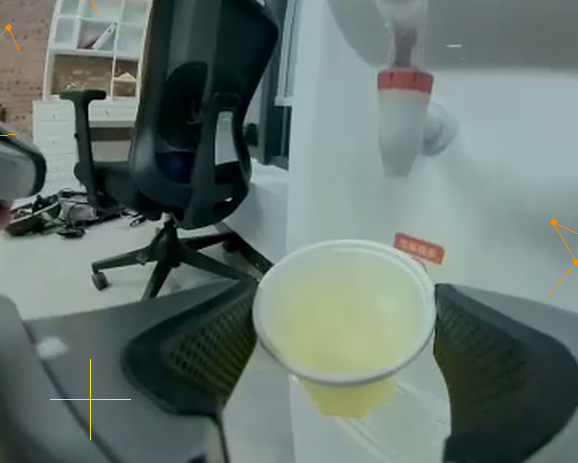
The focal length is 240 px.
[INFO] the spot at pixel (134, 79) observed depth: 2.01 meters
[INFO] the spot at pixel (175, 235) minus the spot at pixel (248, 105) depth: 0.13 meters
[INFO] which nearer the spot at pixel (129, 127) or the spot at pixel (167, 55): the spot at pixel (167, 55)
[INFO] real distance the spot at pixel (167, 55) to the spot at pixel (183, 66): 0.06 meters
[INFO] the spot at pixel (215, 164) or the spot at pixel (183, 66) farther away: the spot at pixel (215, 164)
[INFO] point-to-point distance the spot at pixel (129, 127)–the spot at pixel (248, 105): 1.96 meters
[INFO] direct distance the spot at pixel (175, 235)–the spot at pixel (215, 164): 0.38 meters
